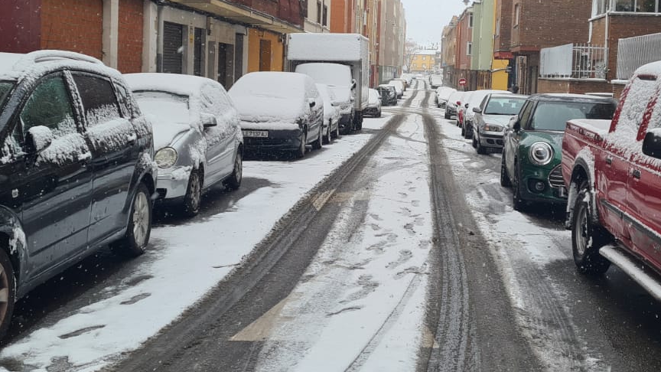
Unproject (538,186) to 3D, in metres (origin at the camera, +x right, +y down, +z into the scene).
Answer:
(2.57, 0.01, 9.99)

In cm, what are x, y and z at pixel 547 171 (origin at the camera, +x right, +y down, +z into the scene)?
(266, -18, 991)

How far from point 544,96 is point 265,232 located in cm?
463

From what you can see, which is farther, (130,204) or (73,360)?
(130,204)

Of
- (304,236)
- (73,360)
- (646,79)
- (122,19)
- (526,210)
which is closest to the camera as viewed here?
(73,360)

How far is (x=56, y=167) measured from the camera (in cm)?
562

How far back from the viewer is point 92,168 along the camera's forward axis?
623 centimetres

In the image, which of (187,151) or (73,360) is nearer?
(73,360)

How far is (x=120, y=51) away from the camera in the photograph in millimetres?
19266

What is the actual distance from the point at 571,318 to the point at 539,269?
1.59 metres

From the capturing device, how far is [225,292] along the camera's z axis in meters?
6.22

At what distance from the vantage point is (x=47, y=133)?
5419 millimetres

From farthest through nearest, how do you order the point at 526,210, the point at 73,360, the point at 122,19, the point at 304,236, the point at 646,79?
1. the point at 122,19
2. the point at 526,210
3. the point at 304,236
4. the point at 646,79
5. the point at 73,360

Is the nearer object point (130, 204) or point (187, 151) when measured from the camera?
point (130, 204)

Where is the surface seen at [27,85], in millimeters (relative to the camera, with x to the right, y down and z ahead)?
(-1992, -670, 5616)

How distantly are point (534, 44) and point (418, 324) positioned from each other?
39.4m

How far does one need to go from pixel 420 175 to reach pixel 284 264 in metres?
7.37

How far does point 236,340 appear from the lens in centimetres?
508

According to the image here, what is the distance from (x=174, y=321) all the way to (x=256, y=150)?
11.8 metres

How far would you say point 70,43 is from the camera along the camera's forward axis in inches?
663

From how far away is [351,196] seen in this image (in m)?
11.3

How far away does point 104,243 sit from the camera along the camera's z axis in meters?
6.58

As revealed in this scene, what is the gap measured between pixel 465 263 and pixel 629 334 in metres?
2.17
